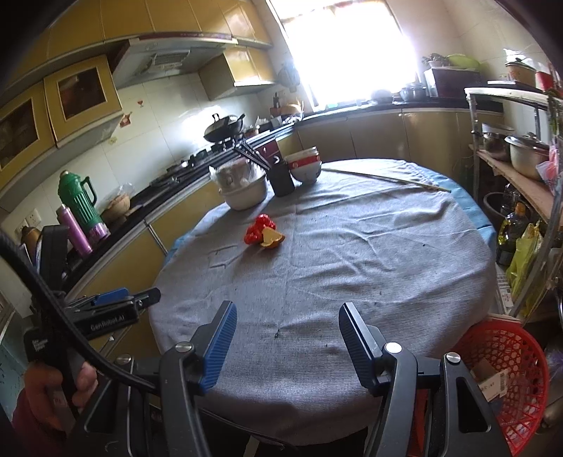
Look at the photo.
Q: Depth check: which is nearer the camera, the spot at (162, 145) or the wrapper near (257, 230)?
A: The wrapper near (257, 230).
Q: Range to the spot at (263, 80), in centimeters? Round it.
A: The camera is 158cm from the spot at (263, 80).
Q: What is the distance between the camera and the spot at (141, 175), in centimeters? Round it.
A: Roughly 109cm from the viewpoint.
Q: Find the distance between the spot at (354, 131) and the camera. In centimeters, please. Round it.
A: The spot at (354, 131) sits about 139cm away.
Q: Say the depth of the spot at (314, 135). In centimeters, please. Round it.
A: About 156cm.
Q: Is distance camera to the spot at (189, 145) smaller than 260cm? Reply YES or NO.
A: YES
